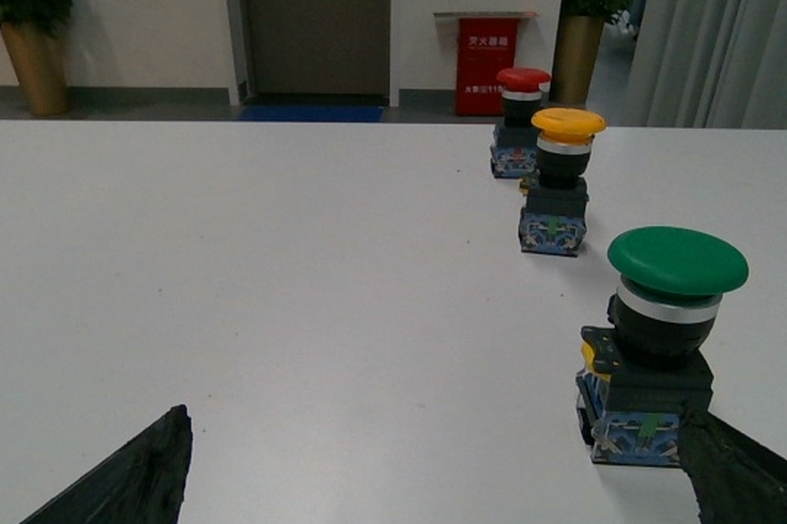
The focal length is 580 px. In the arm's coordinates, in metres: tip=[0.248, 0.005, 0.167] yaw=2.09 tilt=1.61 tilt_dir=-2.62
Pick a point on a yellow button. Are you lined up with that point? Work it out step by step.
Yellow button: pixel (562, 181)
Spot straight below the gripper: below the image
Error right in the image ≈ 0.091 m
Error up in the image ≈ 0.232 m
Image right, in the arm's axes = (cos(yaw), sin(yaw)) = (cos(2.09), sin(2.09)) = (-0.496, 0.868)
Image up, in the arm's axes = (-sin(yaw), cos(yaw)) = (-0.868, -0.496)
Move = error right × image right + error up × image up = 0.091 × (-0.496, 0.868) + 0.232 × (-0.868, -0.496) = (-0.247, -0.036) m
New position = tip + move = (0.248, 0.005) + (-0.247, -0.036) = (0.001, -0.031) m
Distance to move = √((-0.247)² + (-0.036)²) = 0.250 m
Lined up (within 0.02 m)? 0.250 ≥ 0.02, so no
